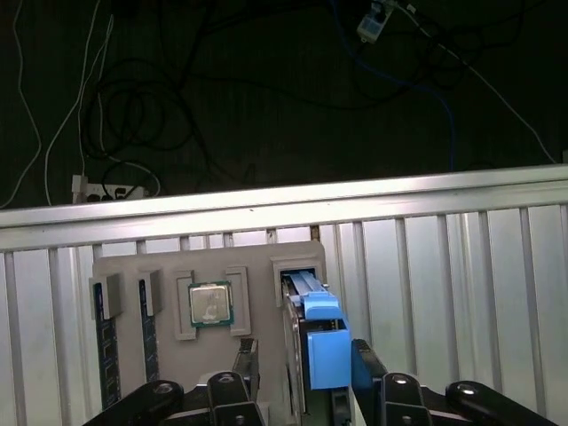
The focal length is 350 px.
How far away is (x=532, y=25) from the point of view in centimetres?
117.7

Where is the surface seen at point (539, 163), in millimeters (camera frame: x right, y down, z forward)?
(865, -183, 1176)

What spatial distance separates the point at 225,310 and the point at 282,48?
1.06 metres

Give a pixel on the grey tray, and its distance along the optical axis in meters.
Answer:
[161, 263], 0.312 meters

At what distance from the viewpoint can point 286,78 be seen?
1152mm

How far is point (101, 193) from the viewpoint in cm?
113.4

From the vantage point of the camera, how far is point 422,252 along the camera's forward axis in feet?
1.07

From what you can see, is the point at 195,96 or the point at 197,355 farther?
the point at 195,96

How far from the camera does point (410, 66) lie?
116.4 cm

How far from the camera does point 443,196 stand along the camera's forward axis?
0.33 m

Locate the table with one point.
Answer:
(444,267)

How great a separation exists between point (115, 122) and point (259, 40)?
54.6 centimetres

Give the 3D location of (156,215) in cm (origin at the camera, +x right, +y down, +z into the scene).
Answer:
(-11.7, -0.2, 32.1)

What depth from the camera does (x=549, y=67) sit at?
1.18 meters

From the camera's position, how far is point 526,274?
330mm

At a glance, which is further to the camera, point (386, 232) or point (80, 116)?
point (80, 116)

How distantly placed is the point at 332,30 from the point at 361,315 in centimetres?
109.8

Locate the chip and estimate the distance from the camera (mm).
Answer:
(210, 304), 300 mm

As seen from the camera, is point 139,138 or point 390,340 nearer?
point 390,340

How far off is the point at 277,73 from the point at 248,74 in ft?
0.32

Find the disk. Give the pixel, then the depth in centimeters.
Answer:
(324, 358), 16.3 centimeters
